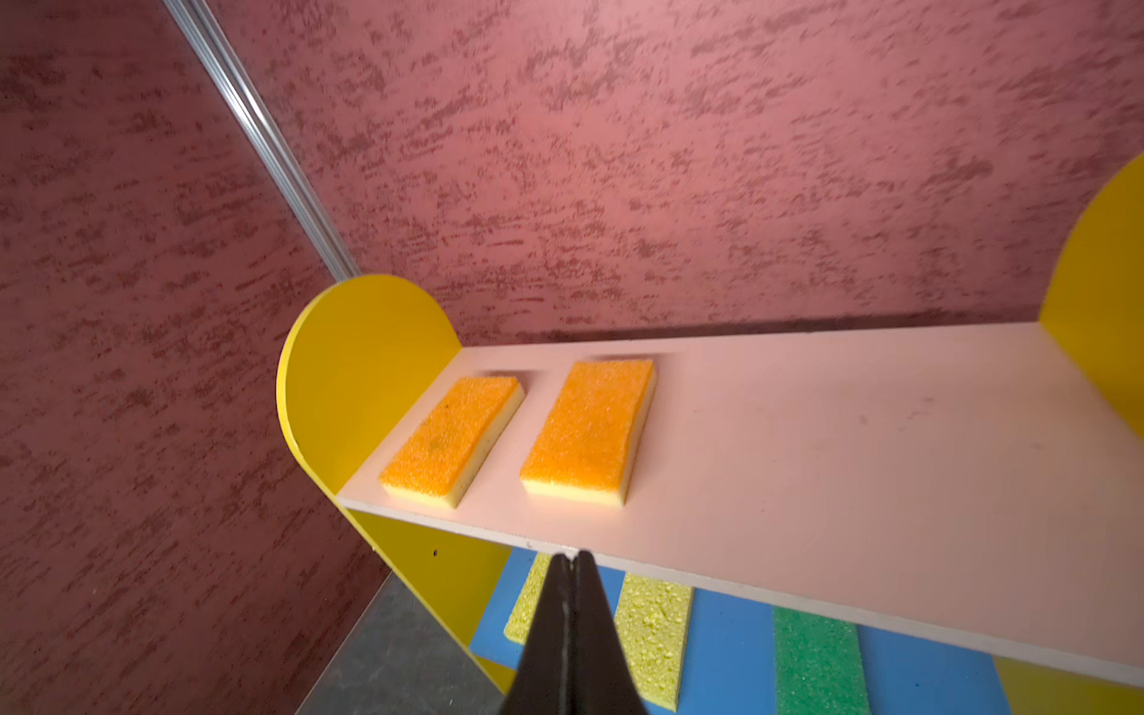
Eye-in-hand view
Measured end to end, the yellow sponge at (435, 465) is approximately 5 inches.
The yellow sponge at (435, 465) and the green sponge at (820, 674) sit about 14 inches from each other.
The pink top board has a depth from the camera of 8 inches.
